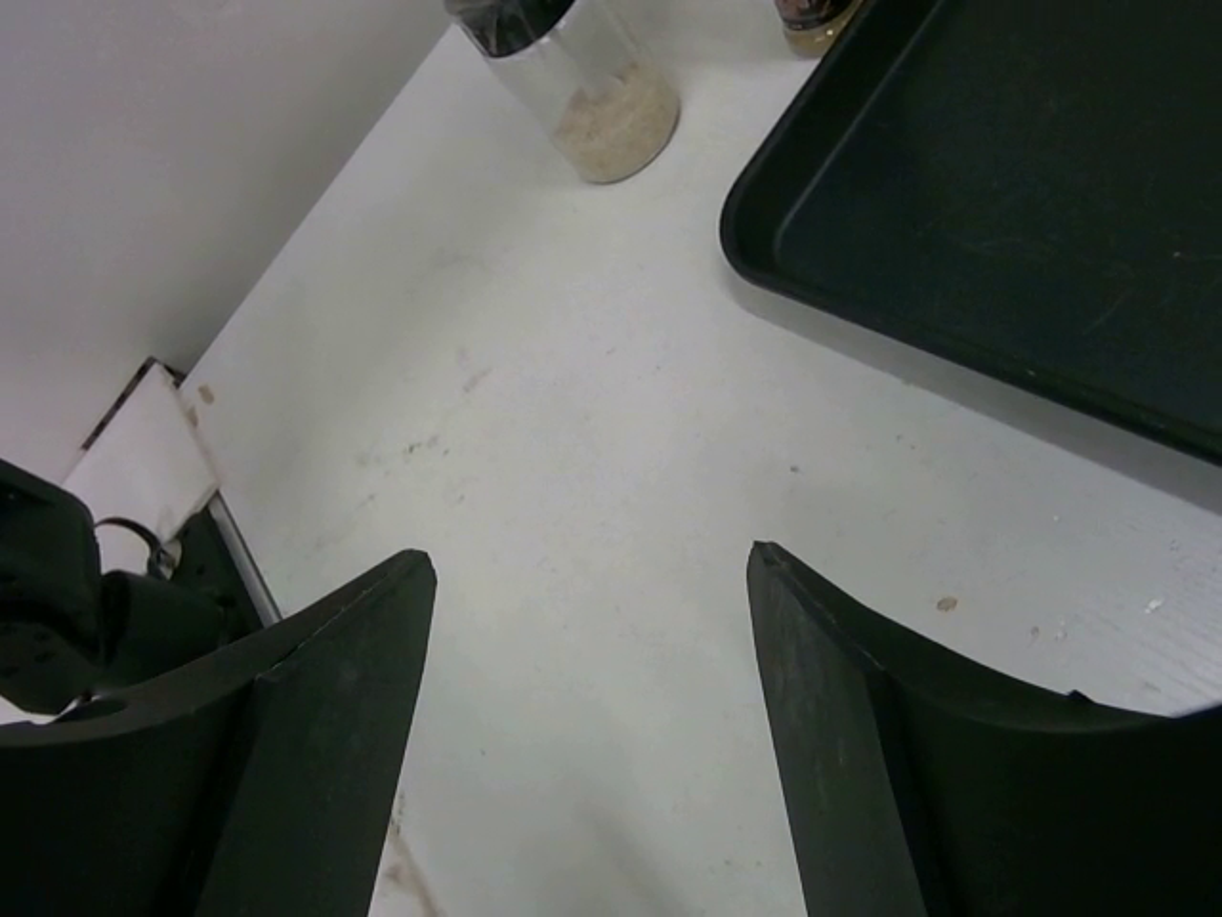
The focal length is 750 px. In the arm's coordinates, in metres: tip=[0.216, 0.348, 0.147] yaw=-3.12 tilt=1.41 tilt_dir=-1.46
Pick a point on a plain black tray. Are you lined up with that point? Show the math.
Plain black tray: at (986, 186)
Going straight down, the gripper lands at: (805, 685)
Gap right in the picture ≈ 0.097 m
Gap up in the picture ≈ 0.166 m
Picture right, in the arm's axes = (cos(yaw), sin(yaw)) = (cos(-3.12), sin(-3.12)) = (-1.000, -0.022)
Picture up, in the arm's axes = (-sin(yaw), cos(yaw)) = (0.022, -1.000)
Move = gap right × picture right + gap up × picture up = 0.097 × (-1.000, -0.022) + 0.166 × (0.022, -1.000) = (-0.093, -0.168) m
Target = tip + move = (0.216, 0.348) + (-0.093, -0.168) = (0.123, 0.180) m
Length of the move = √((-0.093)² + (-0.168)²) = 0.192 m
Lined up (within 0.02 m)? 0.192 ≥ 0.02, so no
